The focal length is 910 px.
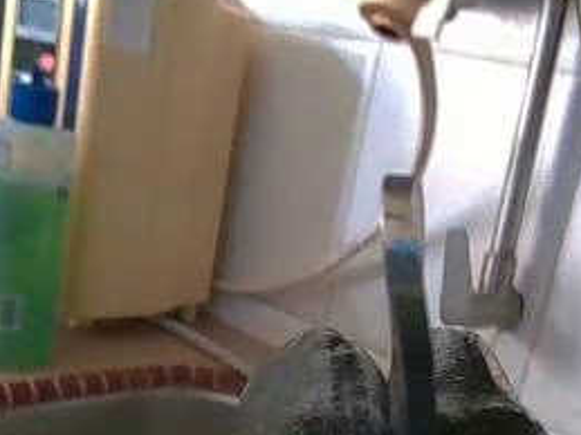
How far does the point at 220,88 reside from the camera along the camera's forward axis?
2.535ft

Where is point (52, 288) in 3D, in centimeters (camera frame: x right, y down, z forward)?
(-16.8, 5.1, 64.5)

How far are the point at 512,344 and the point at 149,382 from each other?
10.72 inches

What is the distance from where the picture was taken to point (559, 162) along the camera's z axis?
612 mm

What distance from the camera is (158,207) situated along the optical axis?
0.749 metres

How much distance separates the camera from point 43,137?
0.620 m

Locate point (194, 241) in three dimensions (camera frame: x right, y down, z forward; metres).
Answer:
(-0.083, 0.021, 0.788)

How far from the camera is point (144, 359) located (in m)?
0.709

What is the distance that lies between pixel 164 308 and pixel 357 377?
0.711 metres

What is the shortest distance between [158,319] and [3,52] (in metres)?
0.255

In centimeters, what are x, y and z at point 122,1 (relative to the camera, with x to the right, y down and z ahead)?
(-12.2, -15.6, 68.3)

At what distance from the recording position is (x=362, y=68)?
2.421 feet

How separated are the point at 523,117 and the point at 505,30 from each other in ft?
0.282

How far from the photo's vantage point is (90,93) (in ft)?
2.237

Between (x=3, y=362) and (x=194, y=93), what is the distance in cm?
26.4

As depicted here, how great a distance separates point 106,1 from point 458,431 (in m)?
0.645

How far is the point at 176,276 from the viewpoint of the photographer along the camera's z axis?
2.562 feet

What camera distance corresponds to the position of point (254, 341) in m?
0.788
